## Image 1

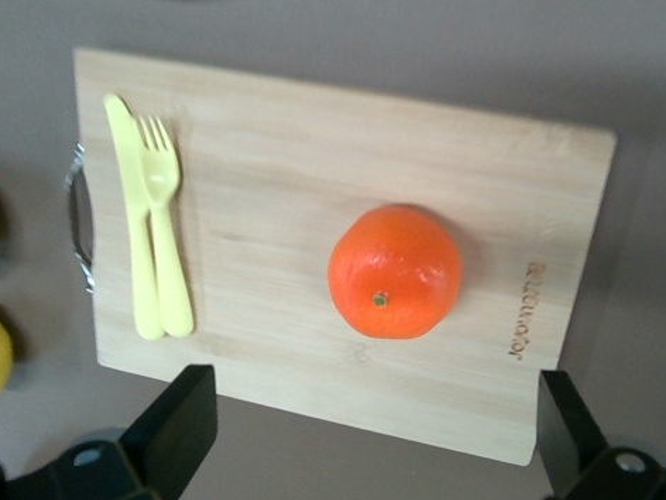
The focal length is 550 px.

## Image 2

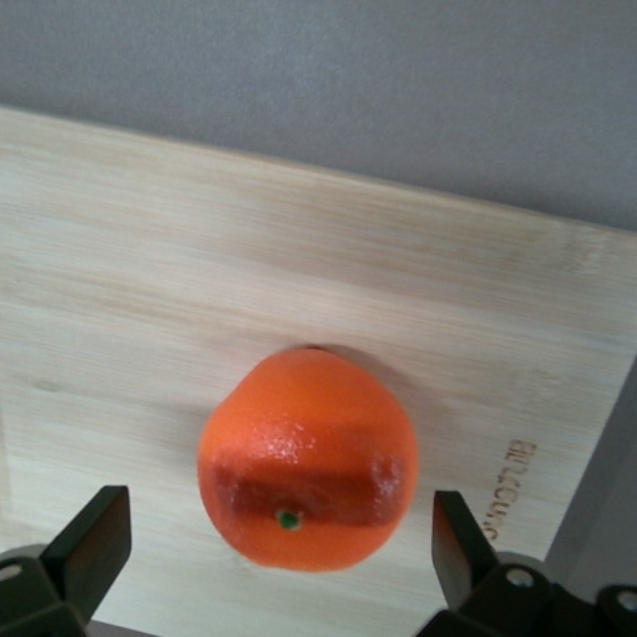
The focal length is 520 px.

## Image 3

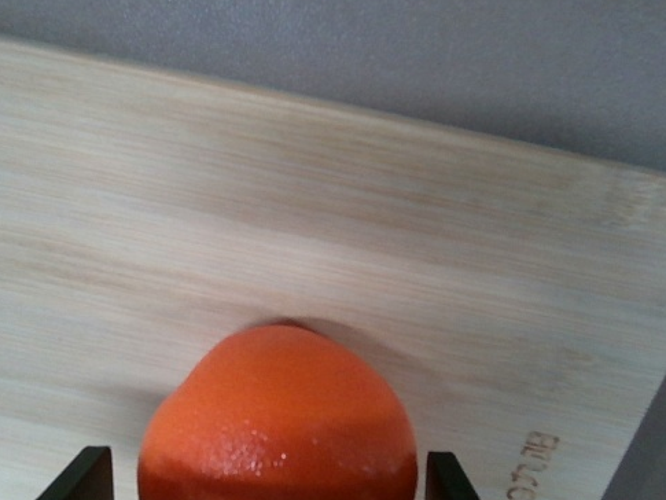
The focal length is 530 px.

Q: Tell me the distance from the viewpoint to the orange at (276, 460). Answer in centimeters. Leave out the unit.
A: 12.1
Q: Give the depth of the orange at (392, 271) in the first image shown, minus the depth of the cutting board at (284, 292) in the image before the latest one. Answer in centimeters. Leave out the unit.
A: 9.7
